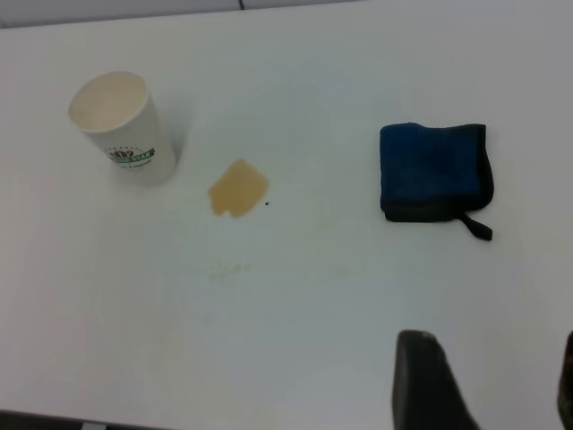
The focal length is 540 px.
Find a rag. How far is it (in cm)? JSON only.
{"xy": [434, 170], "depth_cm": 56.1}
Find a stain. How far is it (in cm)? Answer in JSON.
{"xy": [237, 188], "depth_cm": 60.9}
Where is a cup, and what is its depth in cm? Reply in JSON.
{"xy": [121, 124], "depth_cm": 52.4}
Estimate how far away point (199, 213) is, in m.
0.601
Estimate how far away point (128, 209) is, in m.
0.623
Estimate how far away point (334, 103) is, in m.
0.649
